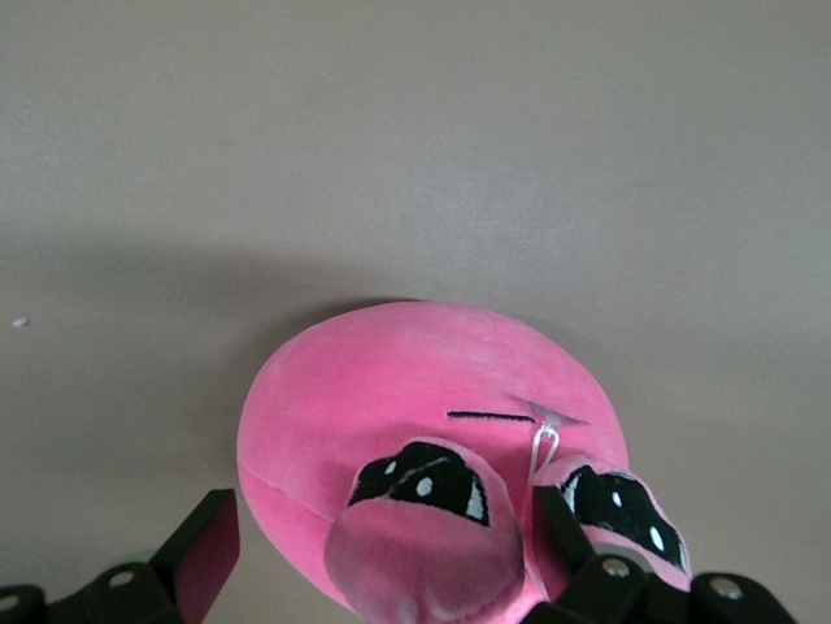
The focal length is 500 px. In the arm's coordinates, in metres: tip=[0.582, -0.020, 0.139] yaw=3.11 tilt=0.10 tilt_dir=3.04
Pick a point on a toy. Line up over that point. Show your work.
Toy: at (403, 428)
Where the gripper would land: (385, 497)
Error right in the image: about 0.007 m
Error up in the image: about 0.017 m
Image right, in the arm's axes = (cos(yaw), sin(yaw)) = (cos(3.11), sin(3.11)) = (-1.000, 0.032)
Image up, in the arm's axes = (-sin(yaw), cos(yaw)) = (-0.032, -1.000)
Move = error right * image right + error up * image up = 0.007 * (-1.000, 0.032) + 0.017 * (-0.032, -1.000) = (-0.008, -0.017) m
New position = tip + move = (0.582, -0.020) + (-0.008, -0.017) = (0.574, -0.037) m
Length of the move = sqrt((-0.008)^2 + (-0.017)^2) = 0.019 m
Already lined up (within 0.02 m)? 0.019 < 0.02, so yes
